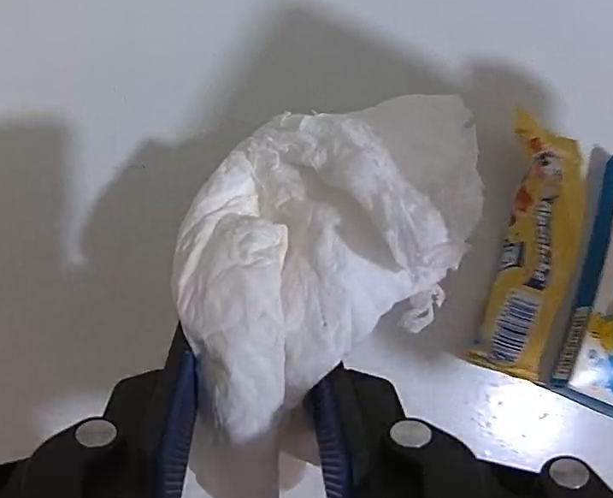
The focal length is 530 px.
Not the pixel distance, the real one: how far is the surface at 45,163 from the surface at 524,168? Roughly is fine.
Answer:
213 mm.
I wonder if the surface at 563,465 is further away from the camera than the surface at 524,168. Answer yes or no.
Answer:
No.
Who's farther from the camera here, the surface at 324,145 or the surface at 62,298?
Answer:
The surface at 62,298.
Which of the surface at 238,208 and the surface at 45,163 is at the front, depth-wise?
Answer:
The surface at 238,208.
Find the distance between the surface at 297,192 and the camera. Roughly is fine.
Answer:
115 mm.
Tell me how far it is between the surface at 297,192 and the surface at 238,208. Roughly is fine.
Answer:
16 mm.
